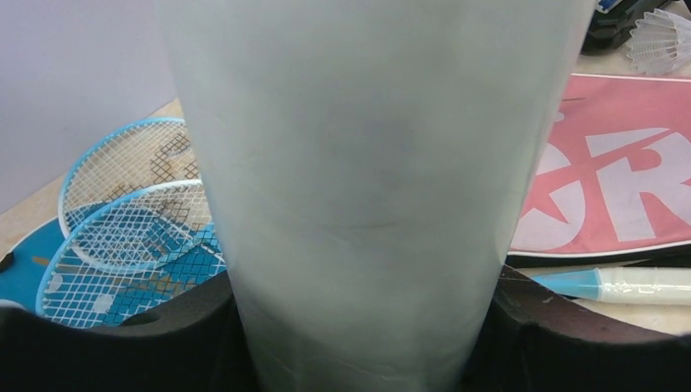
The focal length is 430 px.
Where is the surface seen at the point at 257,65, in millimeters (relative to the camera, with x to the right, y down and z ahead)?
(-10, -15, 50)

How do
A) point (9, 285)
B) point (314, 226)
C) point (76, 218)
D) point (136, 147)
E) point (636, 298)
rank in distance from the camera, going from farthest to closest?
point (136, 147), point (76, 218), point (9, 285), point (636, 298), point (314, 226)

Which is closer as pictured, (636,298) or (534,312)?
(534,312)

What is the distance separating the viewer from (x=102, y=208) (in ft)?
1.565

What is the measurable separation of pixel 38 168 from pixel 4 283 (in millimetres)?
161

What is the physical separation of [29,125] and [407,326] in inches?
23.57

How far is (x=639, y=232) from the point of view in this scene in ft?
1.034

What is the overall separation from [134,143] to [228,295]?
53.8 cm

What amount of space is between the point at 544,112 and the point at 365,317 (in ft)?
0.143

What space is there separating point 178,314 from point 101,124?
1.895 ft

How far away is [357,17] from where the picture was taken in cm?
4.5

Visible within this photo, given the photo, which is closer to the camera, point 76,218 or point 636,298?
point 636,298

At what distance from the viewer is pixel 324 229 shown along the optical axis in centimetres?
6.3

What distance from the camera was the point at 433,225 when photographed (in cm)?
6.2

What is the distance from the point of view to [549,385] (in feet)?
0.205

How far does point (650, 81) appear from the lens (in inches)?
15.12

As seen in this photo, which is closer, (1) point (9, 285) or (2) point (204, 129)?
(2) point (204, 129)

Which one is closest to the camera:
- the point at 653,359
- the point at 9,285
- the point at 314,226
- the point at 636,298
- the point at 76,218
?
the point at 653,359

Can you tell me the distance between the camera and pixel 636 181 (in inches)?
13.12

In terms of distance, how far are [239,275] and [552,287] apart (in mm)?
294

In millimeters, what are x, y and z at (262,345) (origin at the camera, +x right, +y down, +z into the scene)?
(-17, 31, 89)

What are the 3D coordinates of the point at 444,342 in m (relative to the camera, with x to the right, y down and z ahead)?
(0.019, 0.028, 0.082)

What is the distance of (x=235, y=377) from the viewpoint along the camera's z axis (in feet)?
0.299
